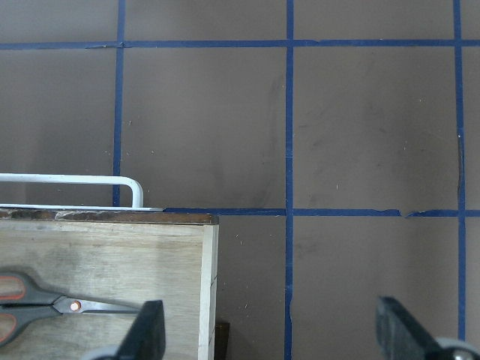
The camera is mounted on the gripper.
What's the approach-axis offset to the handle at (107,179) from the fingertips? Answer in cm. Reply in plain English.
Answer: The handle at (107,179) lies ahead of the gripper tips, along the gripper axis, by 18.4 cm.
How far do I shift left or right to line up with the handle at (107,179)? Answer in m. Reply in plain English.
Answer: The left-right offset of the handle at (107,179) with respect to the end effector is 0.145 m to the left.
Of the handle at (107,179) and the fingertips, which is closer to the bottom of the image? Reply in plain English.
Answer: The fingertips are nearer the bottom of the image than the handle at (107,179).
